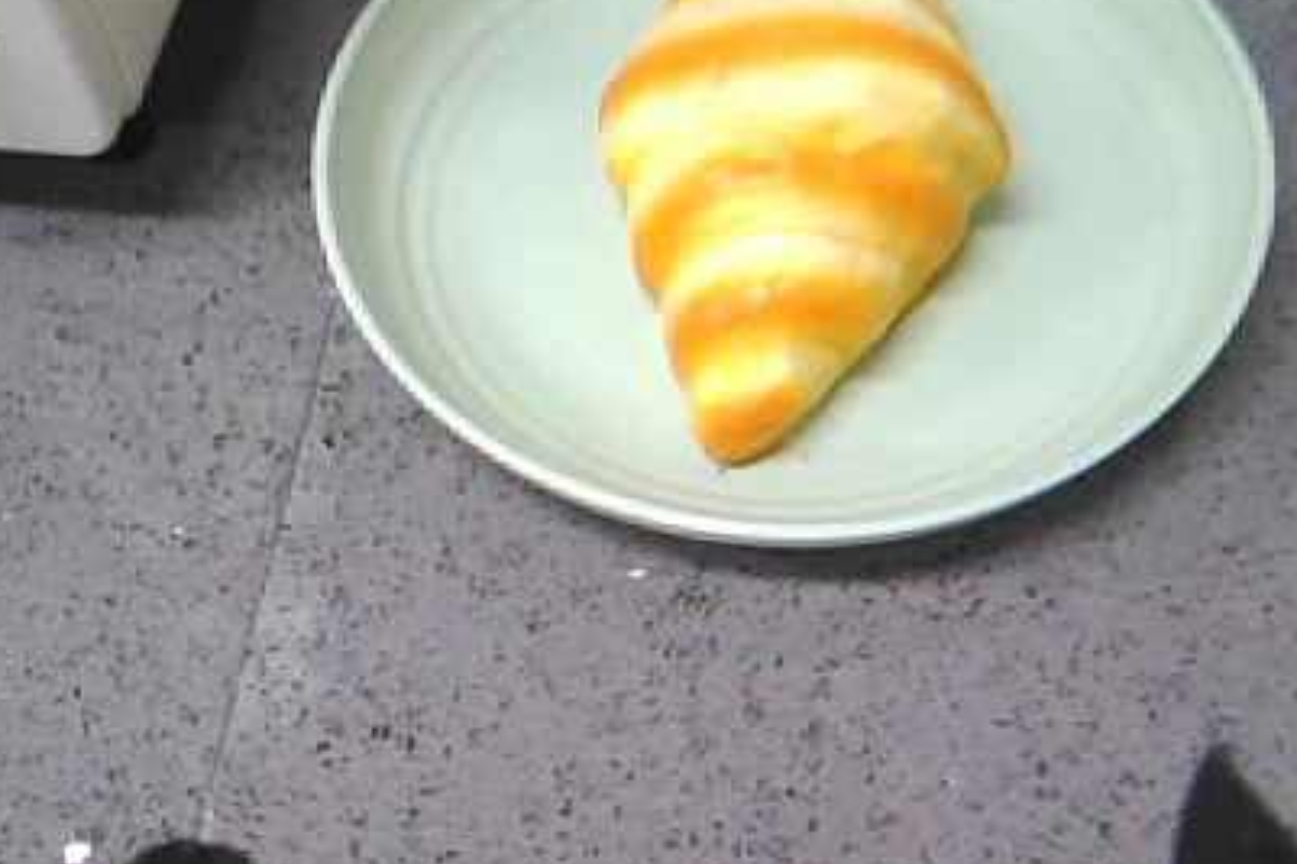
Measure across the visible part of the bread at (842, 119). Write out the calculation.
Actual size ~ 7.5 cm
Opposite edges: (628, 215), (973, 62)
Apparent size = sqrt((973 - 628)**2 + (215 - 62)**2) = 377 px
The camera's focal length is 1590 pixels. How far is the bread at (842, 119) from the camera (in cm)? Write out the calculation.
Distance from the camera = focal length * actual size / apparent size = 1590 * 7.5 / 377 = 31.6 cm
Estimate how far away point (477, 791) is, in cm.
29.0
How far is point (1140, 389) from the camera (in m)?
0.307
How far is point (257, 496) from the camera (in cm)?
32.2
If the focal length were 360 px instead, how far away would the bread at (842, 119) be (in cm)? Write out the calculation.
Distance from the camera = focal length * actual size / apparent size = 360 * 7.5 / 377 = 7.2 cm
